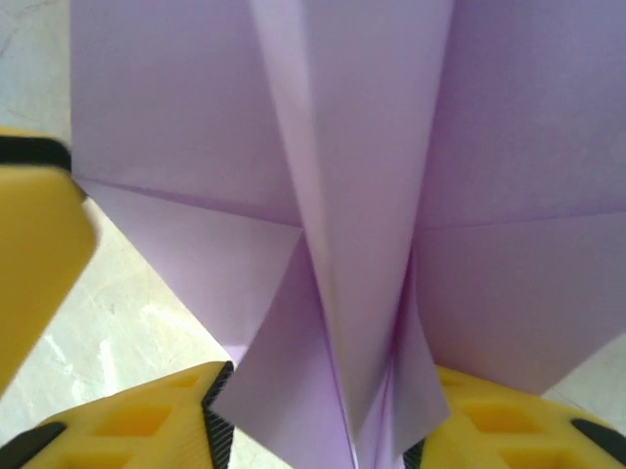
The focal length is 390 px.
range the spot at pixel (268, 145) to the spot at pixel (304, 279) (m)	0.031
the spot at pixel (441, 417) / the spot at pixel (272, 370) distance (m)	0.030
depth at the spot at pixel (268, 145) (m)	0.085
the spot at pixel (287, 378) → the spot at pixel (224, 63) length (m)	0.067
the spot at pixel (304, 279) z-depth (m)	0.084
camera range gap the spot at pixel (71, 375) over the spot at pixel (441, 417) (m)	0.107
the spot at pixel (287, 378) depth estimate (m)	0.075
